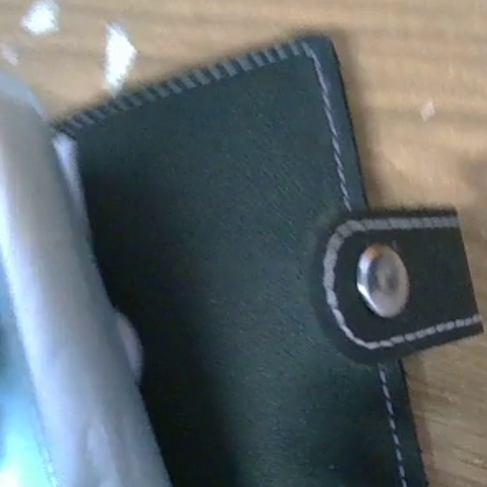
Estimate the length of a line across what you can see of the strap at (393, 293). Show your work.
Actual span ≈ 2.1 cm
Edges: (374, 212), (407, 352)
Apparent span = √((407 - 374)² + (352 - 212)²) = 144 px
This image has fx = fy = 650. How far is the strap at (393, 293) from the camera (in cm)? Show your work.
Distance from the camera = focal length · actual span / apparent span = 650 · 2.1 / 144 = 9.5 cm
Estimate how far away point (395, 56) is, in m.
0.125
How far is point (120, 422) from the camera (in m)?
0.112
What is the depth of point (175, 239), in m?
0.135
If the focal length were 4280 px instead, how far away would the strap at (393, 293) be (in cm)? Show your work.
Distance from the camera = focal length · actual span / apparent span = 4280 · 2.1 / 144 = 62.4 cm
